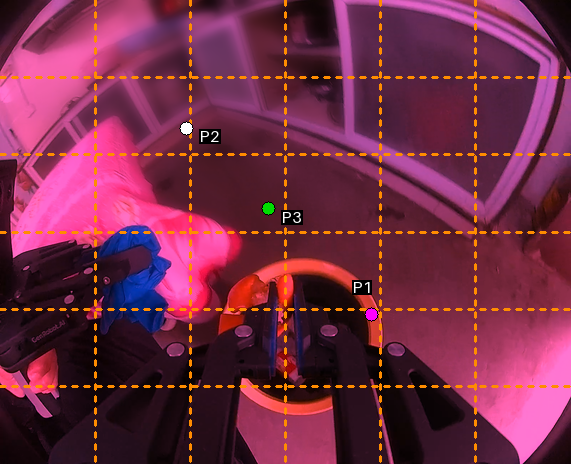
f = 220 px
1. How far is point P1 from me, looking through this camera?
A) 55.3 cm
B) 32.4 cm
B)
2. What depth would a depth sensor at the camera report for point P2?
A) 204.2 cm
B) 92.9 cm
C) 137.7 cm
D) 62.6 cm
C)
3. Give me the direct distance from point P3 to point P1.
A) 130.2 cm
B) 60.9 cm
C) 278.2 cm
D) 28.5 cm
B)
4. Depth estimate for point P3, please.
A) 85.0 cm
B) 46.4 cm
A)
